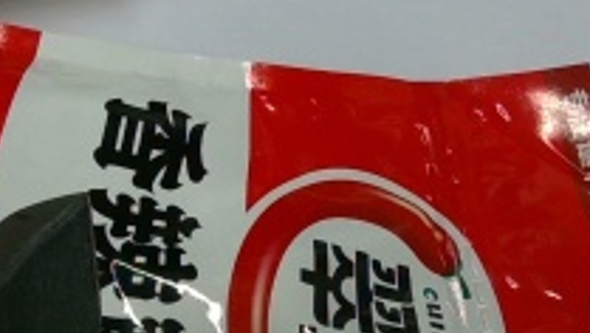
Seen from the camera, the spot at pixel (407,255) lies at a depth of 15.0cm.
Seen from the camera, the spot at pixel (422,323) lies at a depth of 14.0cm.
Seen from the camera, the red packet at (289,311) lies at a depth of 13.6cm.
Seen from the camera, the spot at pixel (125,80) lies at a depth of 16.3cm.
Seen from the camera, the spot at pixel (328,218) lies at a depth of 15.3cm.
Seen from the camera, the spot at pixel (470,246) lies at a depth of 15.4cm.
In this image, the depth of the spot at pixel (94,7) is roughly 18.2cm.
